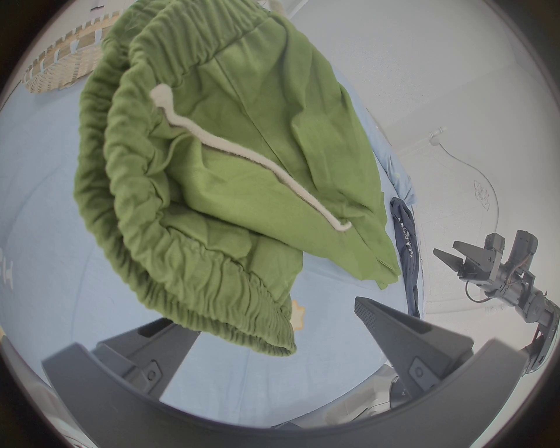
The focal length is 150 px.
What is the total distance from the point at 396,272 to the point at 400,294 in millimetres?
176

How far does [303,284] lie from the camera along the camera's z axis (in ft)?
0.553

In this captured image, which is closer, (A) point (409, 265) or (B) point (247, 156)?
(B) point (247, 156)

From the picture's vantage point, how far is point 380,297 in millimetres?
279

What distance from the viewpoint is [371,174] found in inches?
6.40

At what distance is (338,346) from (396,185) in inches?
30.36

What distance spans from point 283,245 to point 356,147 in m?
0.111

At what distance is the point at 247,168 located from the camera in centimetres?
8.6

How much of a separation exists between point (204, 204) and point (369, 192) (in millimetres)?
196

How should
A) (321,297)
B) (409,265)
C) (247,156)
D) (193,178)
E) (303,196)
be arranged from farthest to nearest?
(409,265), (321,297), (303,196), (247,156), (193,178)

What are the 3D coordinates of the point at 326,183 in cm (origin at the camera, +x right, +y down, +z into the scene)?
(4.4, -3.9, 13.7)

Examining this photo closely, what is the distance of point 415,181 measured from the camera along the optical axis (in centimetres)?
94.0

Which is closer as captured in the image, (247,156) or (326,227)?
(247,156)

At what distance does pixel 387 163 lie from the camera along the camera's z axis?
589 millimetres

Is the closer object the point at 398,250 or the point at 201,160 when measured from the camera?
the point at 201,160

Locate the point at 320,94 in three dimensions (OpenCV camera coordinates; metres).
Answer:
(0.027, -0.088, 0.081)

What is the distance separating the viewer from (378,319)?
6.3 cm

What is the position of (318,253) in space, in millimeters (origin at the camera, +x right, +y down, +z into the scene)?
(33, 25, 127)

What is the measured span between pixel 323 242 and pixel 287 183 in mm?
58

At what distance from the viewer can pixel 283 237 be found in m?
0.095

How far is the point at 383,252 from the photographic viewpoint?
27.1 centimetres

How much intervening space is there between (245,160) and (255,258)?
0.058 meters

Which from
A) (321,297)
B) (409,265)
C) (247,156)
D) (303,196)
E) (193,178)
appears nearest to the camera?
(193,178)
